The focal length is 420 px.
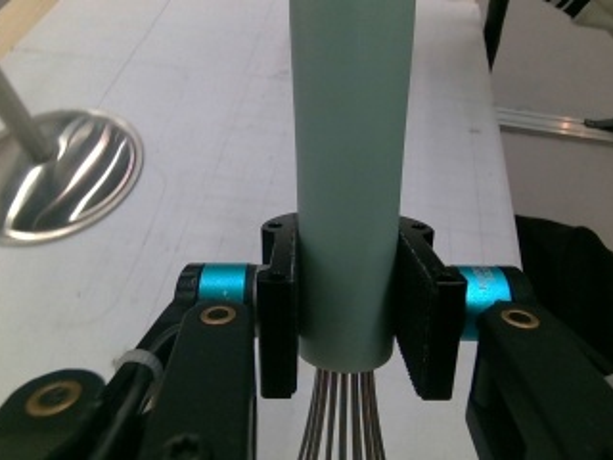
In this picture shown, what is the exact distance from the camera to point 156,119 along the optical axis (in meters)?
0.38

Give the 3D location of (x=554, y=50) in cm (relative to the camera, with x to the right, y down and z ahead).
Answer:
(95.4, -68.9, 159.6)

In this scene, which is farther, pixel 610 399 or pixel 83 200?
pixel 83 200

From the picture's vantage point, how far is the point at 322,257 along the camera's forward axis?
0.09 m

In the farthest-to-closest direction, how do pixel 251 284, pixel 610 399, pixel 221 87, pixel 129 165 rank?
pixel 221 87 > pixel 129 165 > pixel 251 284 > pixel 610 399

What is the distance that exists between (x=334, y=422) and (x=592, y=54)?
1.98 metres

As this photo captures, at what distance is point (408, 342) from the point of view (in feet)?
0.29

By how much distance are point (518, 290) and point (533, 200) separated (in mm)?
1271

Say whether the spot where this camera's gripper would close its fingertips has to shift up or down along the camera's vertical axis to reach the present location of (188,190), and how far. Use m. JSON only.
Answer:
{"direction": "up", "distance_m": 0.039}

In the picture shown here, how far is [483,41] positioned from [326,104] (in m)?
0.47

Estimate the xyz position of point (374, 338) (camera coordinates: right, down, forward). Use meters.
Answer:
(0.015, 0.024, 0.094)

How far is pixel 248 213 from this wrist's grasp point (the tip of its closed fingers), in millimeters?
217

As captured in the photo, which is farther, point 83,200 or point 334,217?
point 83,200

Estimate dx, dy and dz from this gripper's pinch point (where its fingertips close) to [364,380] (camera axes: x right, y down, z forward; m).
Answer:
(0.004, 0.026, -0.022)

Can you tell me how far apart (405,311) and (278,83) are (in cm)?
36.6

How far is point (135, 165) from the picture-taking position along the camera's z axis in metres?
0.35

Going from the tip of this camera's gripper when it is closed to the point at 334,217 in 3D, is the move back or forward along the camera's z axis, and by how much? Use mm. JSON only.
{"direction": "back", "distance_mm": 26}

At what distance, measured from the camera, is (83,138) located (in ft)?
1.16

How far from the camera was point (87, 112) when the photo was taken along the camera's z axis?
0.38 m

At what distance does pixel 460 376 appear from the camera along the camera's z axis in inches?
10.04

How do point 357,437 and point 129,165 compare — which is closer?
point 357,437

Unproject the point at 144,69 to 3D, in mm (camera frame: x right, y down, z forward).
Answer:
(-166, -164, 422)

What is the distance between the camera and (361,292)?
0.298ft

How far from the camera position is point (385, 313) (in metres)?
0.09

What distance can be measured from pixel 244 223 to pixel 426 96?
8.88 inches

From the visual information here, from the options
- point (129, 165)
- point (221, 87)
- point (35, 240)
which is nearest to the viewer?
point (35, 240)

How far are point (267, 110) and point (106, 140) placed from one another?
0.475ft
